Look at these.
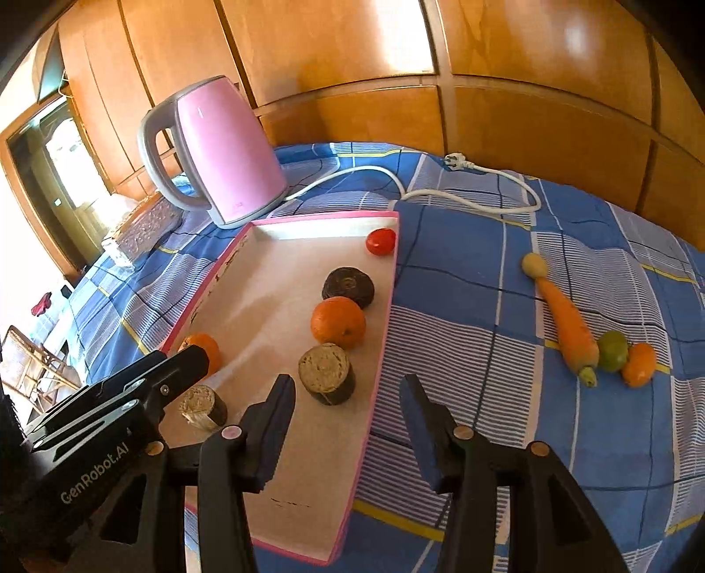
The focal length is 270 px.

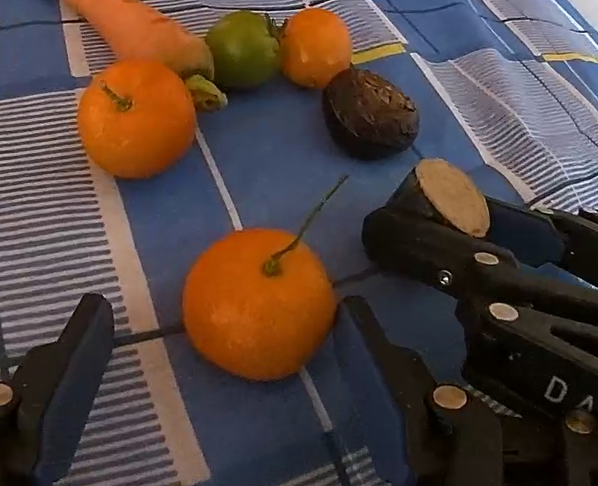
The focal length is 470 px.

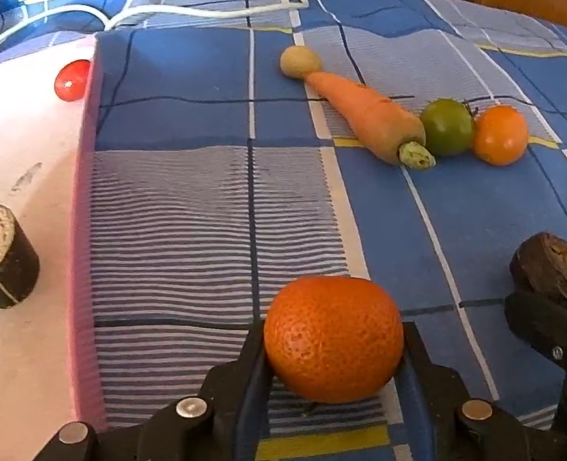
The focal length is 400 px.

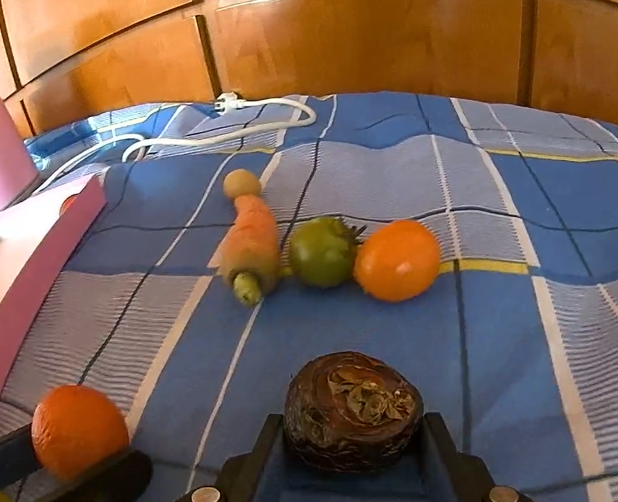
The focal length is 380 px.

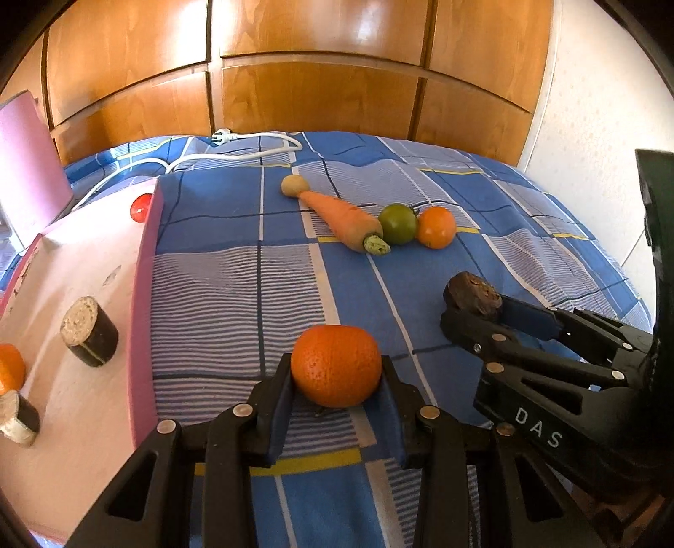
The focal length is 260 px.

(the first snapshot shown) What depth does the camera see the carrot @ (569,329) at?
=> 6.0 inches
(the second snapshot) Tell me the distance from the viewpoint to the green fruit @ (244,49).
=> 6.6 inches
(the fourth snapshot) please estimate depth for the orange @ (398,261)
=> 6.0 inches
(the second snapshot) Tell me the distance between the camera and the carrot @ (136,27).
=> 6.1 inches
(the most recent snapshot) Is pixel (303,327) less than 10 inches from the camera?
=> yes
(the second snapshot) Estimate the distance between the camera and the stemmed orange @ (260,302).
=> 4.2 inches
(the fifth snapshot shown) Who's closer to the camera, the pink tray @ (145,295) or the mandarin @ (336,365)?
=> the mandarin
